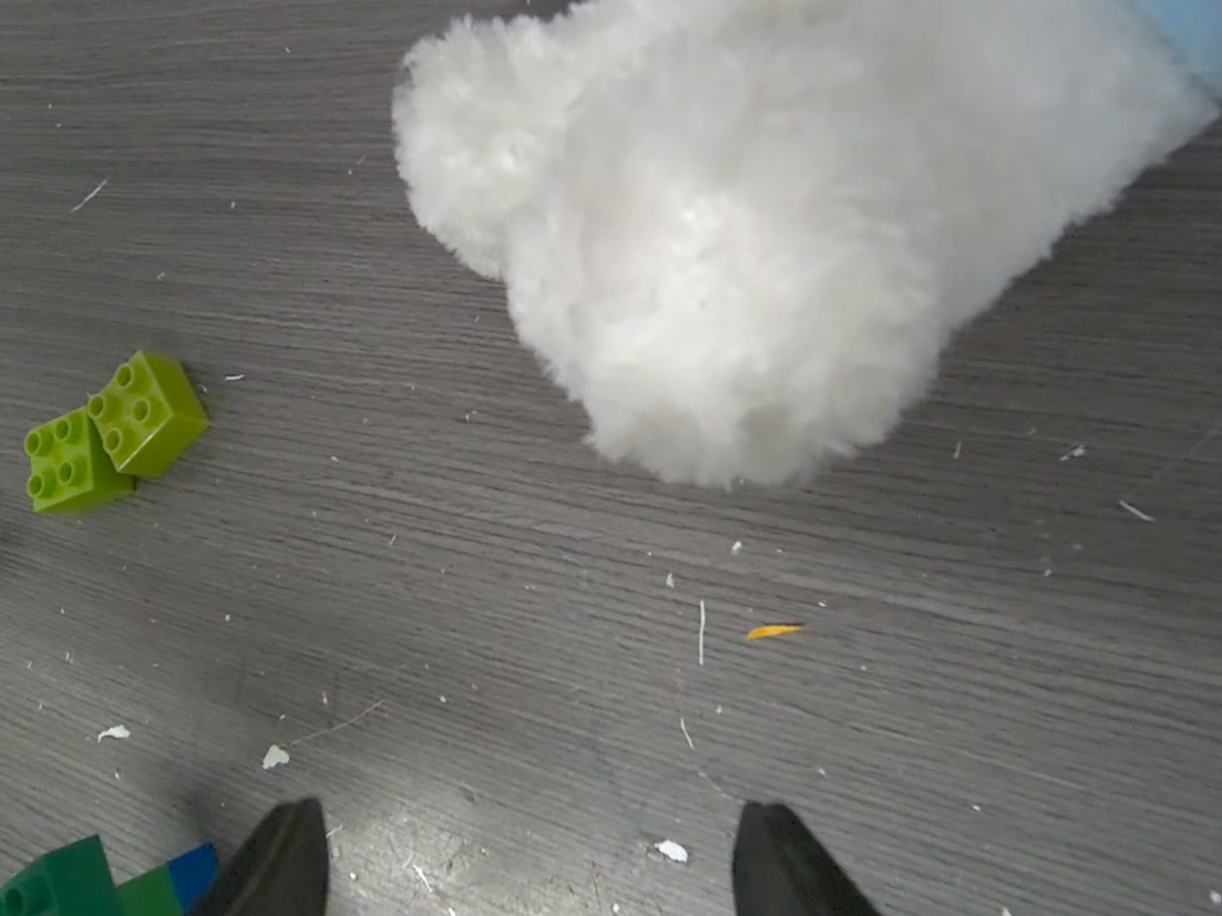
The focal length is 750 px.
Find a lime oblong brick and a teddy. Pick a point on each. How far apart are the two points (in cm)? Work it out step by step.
Lime oblong brick: at (151, 415), depth ≈ 27.2 cm
Teddy: at (756, 166), depth ≈ 8.6 cm
Difference in the image plane ≈ 17.0 cm
Depth difference = 27.2 - 8.6 = 18.6 cm
Distance = √(difference in the image plane² + depth difference²) = √(17.0² + 18.6²) = 25.2 cm
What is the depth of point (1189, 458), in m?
0.179
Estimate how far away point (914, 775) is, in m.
0.190
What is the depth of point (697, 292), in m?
0.088
